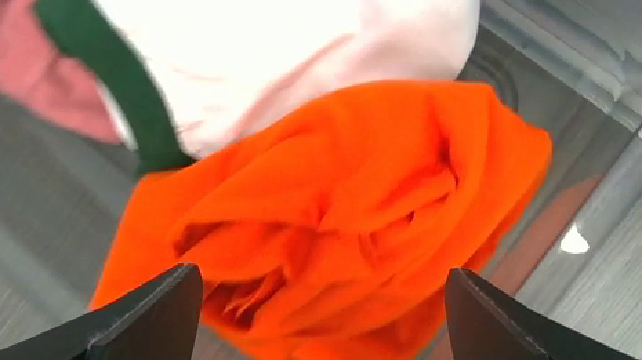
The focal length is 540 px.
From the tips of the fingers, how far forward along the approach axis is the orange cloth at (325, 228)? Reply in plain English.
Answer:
Measured along the approach axis, the fingertips are short of the orange cloth at (325, 228) by 6.2 cm.
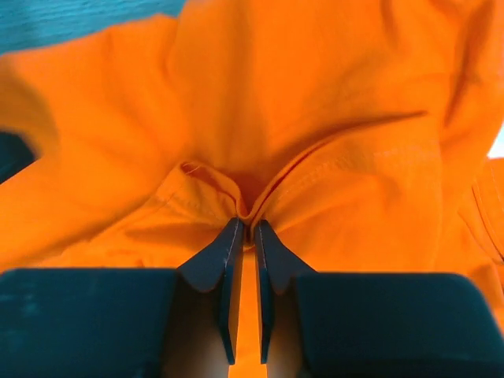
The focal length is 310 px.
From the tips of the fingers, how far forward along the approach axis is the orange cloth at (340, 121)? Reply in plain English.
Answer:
Measured along the approach axis, the fingertips are short of the orange cloth at (340, 121) by 3.5 cm.
